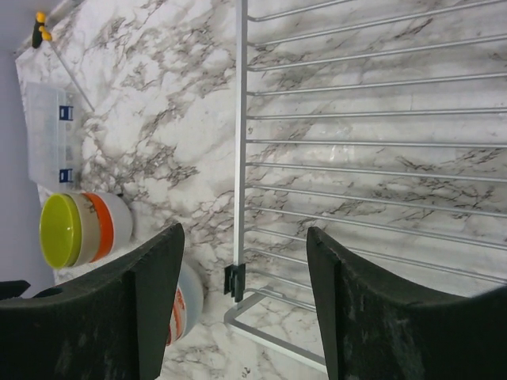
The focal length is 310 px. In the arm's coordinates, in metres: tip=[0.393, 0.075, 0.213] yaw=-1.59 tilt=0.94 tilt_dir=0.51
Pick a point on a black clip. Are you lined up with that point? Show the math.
Black clip: pixel (234, 272)
Going straight down, the gripper lands at: (363, 194)
Offset right in the picture: about -0.104 m
Offset up in the picture: about -0.076 m
Picture right, in the arm's axes = (cos(yaw), sin(yaw)) = (cos(-1.59), sin(-1.59)) = (-0.019, -1.000)
Picture up, in the arm's axes = (-sin(yaw), cos(yaw)) = (1.000, -0.019)
Move = offset right * picture right + offset up * picture up = -0.104 * (-0.019, -1.000) + (-0.076) * (1.000, -0.019) = (-0.074, 0.105) m
Goal = tip + move = (0.393, 0.075) + (-0.074, 0.105) = (0.319, 0.180) m
Length of the move = sqrt((-0.074)^2 + 0.105^2) = 0.128 m
Lined up (within 0.02 m)? 0.128 >= 0.02, so no
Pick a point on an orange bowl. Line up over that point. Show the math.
Orange bowl: pixel (103, 213)
Going straight down, the gripper lands at: (363, 194)
Offset right in the picture: about -0.370 m
Offset up in the picture: about -0.039 m
Picture right, in the arm's axes = (cos(yaw), sin(yaw)) = (cos(-1.59), sin(-1.59)) = (-0.019, -1.000)
Picture up, in the arm's axes = (-sin(yaw), cos(yaw)) = (1.000, -0.019)
Move = offset right * picture right + offset up * picture up = -0.370 * (-0.019, -1.000) + (-0.039) * (1.000, -0.019) = (-0.032, 0.371) m
Goal = tip + move = (0.393, 0.075) + (-0.032, 0.371) = (0.361, 0.446) m
Length of the move = sqrt((-0.032)^2 + 0.371^2) = 0.372 m
Already lined up (within 0.02 m)? 0.372 >= 0.02, so no
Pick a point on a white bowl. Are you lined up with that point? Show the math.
White bowl: pixel (120, 214)
Going straight down, the gripper lands at: (363, 194)
Offset right in the picture: about -0.374 m
Offset up in the picture: about -0.045 m
Picture right, in the arm's axes = (cos(yaw), sin(yaw)) = (cos(-1.59), sin(-1.59)) = (-0.019, -1.000)
Picture up, in the arm's axes = (-sin(yaw), cos(yaw)) = (1.000, -0.019)
Move = offset right * picture right + offset up * picture up = -0.374 * (-0.019, -1.000) + (-0.045) * (1.000, -0.019) = (-0.038, 0.375) m
Goal = tip + move = (0.393, 0.075) + (-0.038, 0.375) = (0.355, 0.450) m
Length of the move = sqrt((-0.038)^2 + 0.375^2) = 0.377 m
Lined up (within 0.02 m)? 0.377 >= 0.02, so no
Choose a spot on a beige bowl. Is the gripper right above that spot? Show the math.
Beige bowl: pixel (90, 227)
Going straight down, the gripper lands at: (363, 194)
Offset right in the picture: about -0.363 m
Offset up in the picture: about -0.056 m
Picture right, in the arm's axes = (cos(yaw), sin(yaw)) = (cos(-1.59), sin(-1.59)) = (-0.019, -1.000)
Picture up, in the arm's axes = (-sin(yaw), cos(yaw)) = (1.000, -0.019)
Move = offset right * picture right + offset up * picture up = -0.363 * (-0.019, -1.000) + (-0.056) * (1.000, -0.019) = (-0.049, 0.364) m
Goal = tip + move = (0.393, 0.075) + (-0.049, 0.364) = (0.344, 0.439) m
Length of the move = sqrt((-0.049)^2 + 0.364^2) = 0.367 m
Lined up (within 0.02 m)? 0.367 >= 0.02, so no
